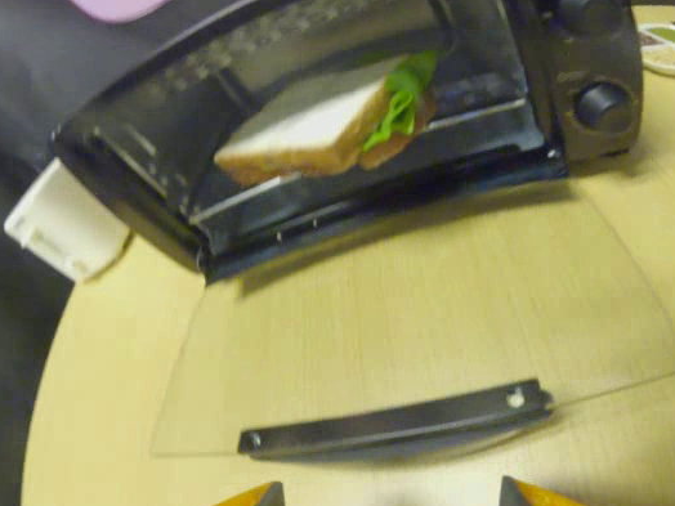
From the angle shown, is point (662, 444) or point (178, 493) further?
point (178, 493)

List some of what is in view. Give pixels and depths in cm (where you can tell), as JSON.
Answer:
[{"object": "knobs", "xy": [600, 107], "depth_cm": 17.7}, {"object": "black handle", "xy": [397, 421]}, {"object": "toaster oven", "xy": [358, 89], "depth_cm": 20.1}]

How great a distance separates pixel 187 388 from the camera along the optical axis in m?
0.28

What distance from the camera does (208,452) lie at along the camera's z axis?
0.24 metres

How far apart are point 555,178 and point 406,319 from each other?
129mm

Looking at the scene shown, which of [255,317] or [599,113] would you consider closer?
[599,113]

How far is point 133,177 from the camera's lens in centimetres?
24.7

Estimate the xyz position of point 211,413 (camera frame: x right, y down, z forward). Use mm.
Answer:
(-88, 120, 257)

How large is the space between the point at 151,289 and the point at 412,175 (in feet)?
0.90

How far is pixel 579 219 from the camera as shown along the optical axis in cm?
21.8

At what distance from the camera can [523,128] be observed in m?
0.23

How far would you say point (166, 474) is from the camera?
24.6cm

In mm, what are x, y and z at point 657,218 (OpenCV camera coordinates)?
(182, -33, 195)

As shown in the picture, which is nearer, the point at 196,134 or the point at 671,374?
the point at 671,374

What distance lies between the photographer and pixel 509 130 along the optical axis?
23.7cm

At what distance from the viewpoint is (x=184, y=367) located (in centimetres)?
29.4

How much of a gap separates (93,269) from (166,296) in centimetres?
19.9

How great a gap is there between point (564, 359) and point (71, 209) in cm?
50.6
